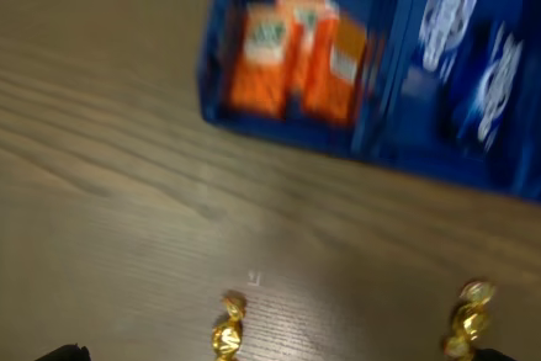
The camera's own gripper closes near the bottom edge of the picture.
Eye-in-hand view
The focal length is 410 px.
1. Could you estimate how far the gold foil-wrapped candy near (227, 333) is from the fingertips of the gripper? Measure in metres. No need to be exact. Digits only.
0.19
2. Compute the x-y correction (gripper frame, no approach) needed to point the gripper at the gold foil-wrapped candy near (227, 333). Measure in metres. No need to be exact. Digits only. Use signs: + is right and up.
-0.04, -0.12
